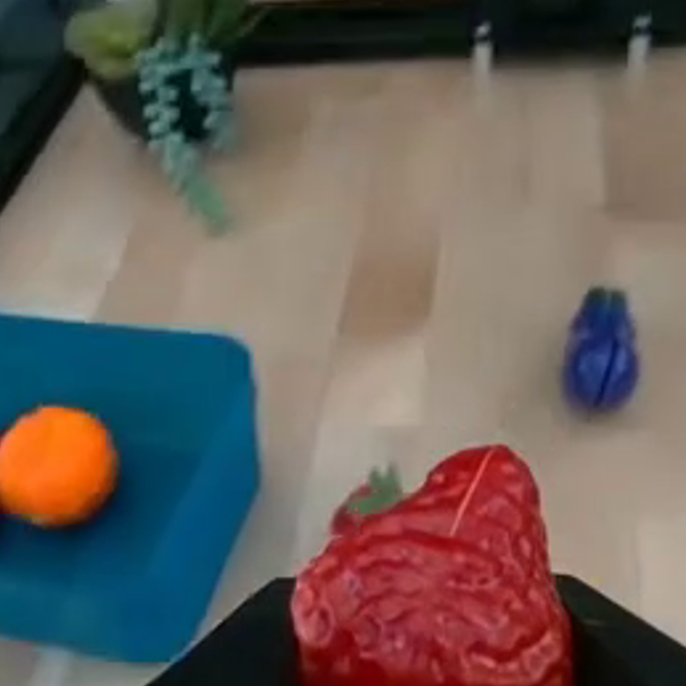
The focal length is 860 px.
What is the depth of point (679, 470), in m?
0.361
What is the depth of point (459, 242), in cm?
47.7
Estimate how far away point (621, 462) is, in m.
0.367
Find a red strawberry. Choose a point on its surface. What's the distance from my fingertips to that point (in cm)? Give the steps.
Where the fingertips would meet: pixel (426, 619), depth ≈ 11.0 cm
Red strawberry: pixel (430, 618), depth ≈ 8.7 cm
Forward = object depth - fingertip depth = 8.7 - 11.0 = -2.3 cm
Right of the fingertips ≈ -0.2 cm
Down from the fingertips ≈ -0.4 cm
Total distance = √(forward² + right² + down²) = √((-2.3)² + (-0.2)² + (-0.4)²) = 2.3 cm
